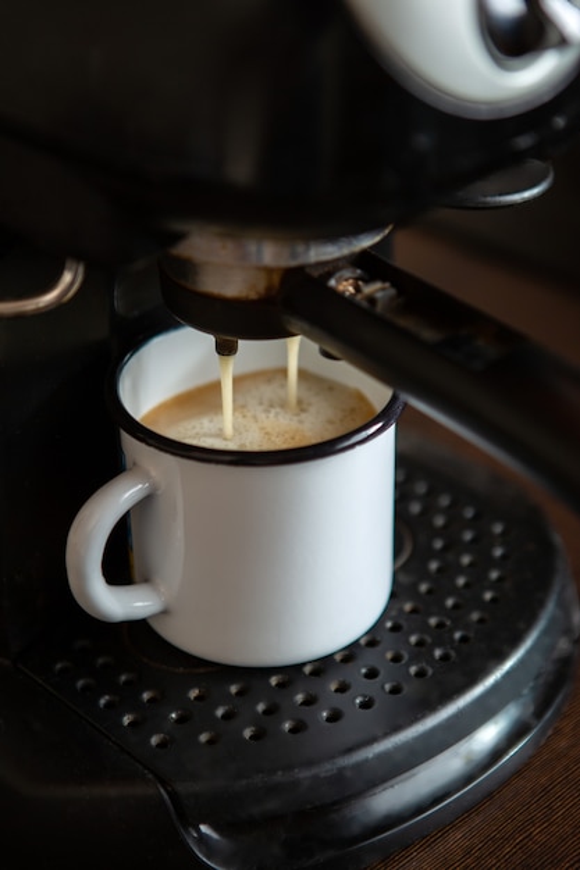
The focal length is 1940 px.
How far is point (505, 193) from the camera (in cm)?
53.8
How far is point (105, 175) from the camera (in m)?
0.447
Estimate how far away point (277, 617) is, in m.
0.576
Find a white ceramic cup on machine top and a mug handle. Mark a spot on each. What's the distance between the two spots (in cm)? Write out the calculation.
White ceramic cup on machine top: pixel (242, 520), depth: about 55.7 cm
Mug handle: pixel (93, 552), depth: about 55.6 cm
Difference across the image: about 4.3 cm
Depth difference = 55.7 - 55.6 = 0.1 cm
Distance = sqrt(difference across the image^2 + depth difference^2) = sqrt(4.3^2 + 0.1^2) = 4.3 cm
